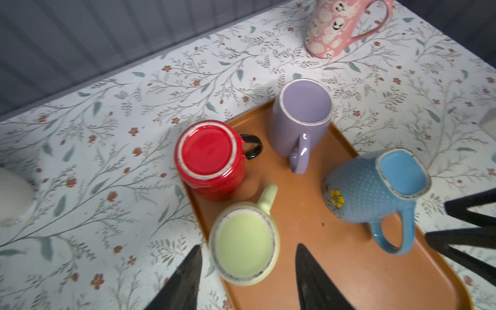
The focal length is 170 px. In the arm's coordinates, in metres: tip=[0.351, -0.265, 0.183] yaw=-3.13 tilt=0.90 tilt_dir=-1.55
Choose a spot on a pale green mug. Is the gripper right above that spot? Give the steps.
Pale green mug: pixel (243, 240)
Spot straight below the gripper: (247, 250)
Error right in the image ≈ -0.003 m
Error up in the image ≈ 0.008 m
Image right, in the arm's axes = (cos(yaw), sin(yaw)) = (cos(-3.13), sin(-3.13)) = (-1.000, -0.012)
Image up, in the arm's axes = (-sin(yaw), cos(yaw)) = (0.012, -1.000)
Move = error right × image right + error up × image up = -0.003 × (-1.000, -0.012) + 0.008 × (0.012, -1.000) = (0.003, -0.008) m
New position = tip + move = (0.351, -0.265) + (0.003, -0.008) = (0.354, -0.273) m
Length of the move = √(0.003² + (-0.008)²) = 0.009 m
Lined up (within 0.02 m)? 0.009 < 0.02, so yes
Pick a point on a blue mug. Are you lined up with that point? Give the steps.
Blue mug: pixel (374, 186)
Spot straight below the gripper: (247, 250)
Error right in the image ≈ 0.134 m
Error up in the image ≈ 0.054 m
Image right, in the arm's axes = (cos(yaw), sin(yaw)) = (cos(-3.13), sin(-3.13)) = (-1.000, -0.012)
Image up, in the arm's axes = (-sin(yaw), cos(yaw)) = (0.012, -1.000)
Move = error right × image right + error up × image up = 0.134 × (-1.000, -0.012) + 0.054 × (0.012, -1.000) = (-0.133, -0.056) m
New position = tip + move = (0.351, -0.265) + (-0.133, -0.056) = (0.218, -0.321) m
Length of the move = √((-0.133)² + (-0.056)²) = 0.144 m
Lined up (within 0.02 m)? 0.144 ≥ 0.02, so no
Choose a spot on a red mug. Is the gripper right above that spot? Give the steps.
Red mug: pixel (210, 157)
Spot straight below the gripper: (247, 250)
Error right in the image ≈ -0.042 m
Error up in the image ≈ 0.090 m
Image right, in the arm's axes = (cos(yaw), sin(yaw)) = (cos(-3.13), sin(-3.13)) = (-1.000, -0.012)
Image up, in the arm's axes = (-sin(yaw), cos(yaw)) = (0.012, -1.000)
Move = error right × image right + error up × image up = -0.042 × (-1.000, -0.012) + 0.090 × (0.012, -1.000) = (0.043, -0.089) m
New position = tip + move = (0.351, -0.265) + (0.043, -0.089) = (0.394, -0.354) m
Length of the move = √(0.043² + (-0.089)²) = 0.099 m
Lined up (within 0.02 m)? 0.099 ≥ 0.02, so no
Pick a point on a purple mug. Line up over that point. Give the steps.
Purple mug: pixel (302, 109)
Spot straight below the gripper: (247, 250)
Error right in the image ≈ 0.073 m
Error up in the image ≈ 0.154 m
Image right, in the arm's axes = (cos(yaw), sin(yaw)) = (cos(-3.13), sin(-3.13)) = (-1.000, -0.012)
Image up, in the arm's axes = (-sin(yaw), cos(yaw)) = (0.012, -1.000)
Move = error right × image right + error up × image up = 0.073 × (-1.000, -0.012) + 0.154 × (0.012, -1.000) = (-0.071, -0.155) m
New position = tip + move = (0.351, -0.265) + (-0.071, -0.155) = (0.280, -0.420) m
Length of the move = √((-0.071)² + (-0.155)²) = 0.170 m
Lined up to begin with (within 0.02 m)? 0.170 ≥ 0.02, so no
